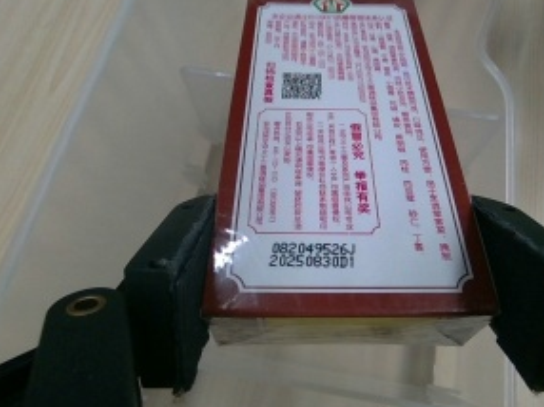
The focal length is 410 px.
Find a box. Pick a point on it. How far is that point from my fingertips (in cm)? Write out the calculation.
Where the fingertips would meet: pixel (343, 221), depth ≈ 11.2 cm
Box: pixel (349, 263), depth ≈ 7.5 cm
Ahead = object depth - fingertip depth = 7.5 - 11.2 = -3.7 cm
Right of the fingertips ≈ -0.3 cm
Down from the fingertips ≈ 0.5 cm
Total distance = √(ahead² + right² + down²) = √((-3.7)² + (-0.3)² + 0.5²) = 3.7 cm
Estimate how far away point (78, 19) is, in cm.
24.8
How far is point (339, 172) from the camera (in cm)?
8.6
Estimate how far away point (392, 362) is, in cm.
17.9
